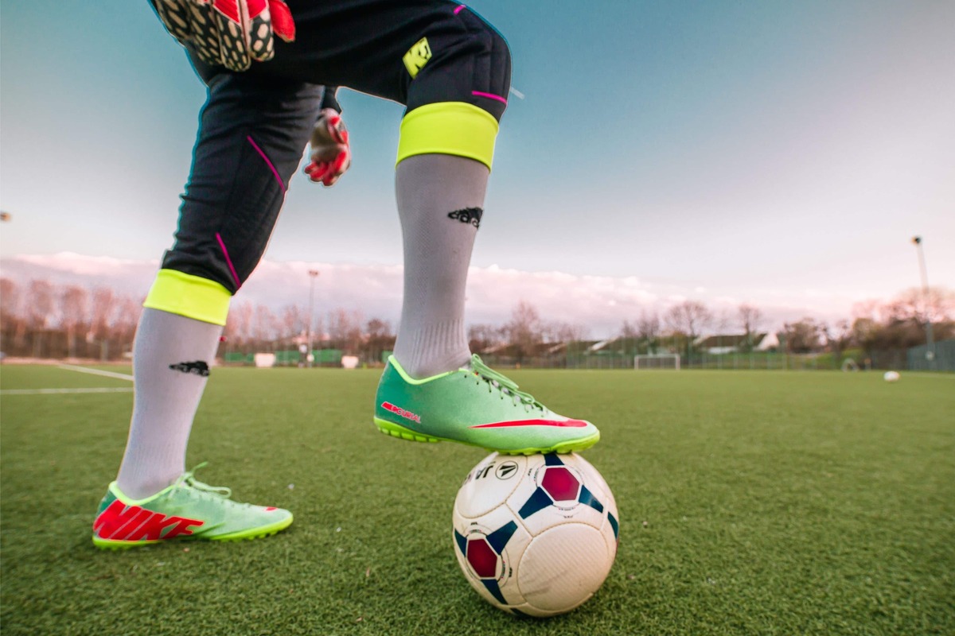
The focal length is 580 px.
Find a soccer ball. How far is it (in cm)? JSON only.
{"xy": [535, 531], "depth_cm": 75.8}
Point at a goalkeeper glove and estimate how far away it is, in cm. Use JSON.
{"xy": [329, 149], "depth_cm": 109.9}
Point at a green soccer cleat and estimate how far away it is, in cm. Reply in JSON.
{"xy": [473, 413], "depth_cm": 76.5}
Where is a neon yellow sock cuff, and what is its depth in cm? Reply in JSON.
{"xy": [449, 132], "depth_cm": 74.3}
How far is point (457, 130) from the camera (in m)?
0.744
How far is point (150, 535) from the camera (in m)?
0.940
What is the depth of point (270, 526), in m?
0.994
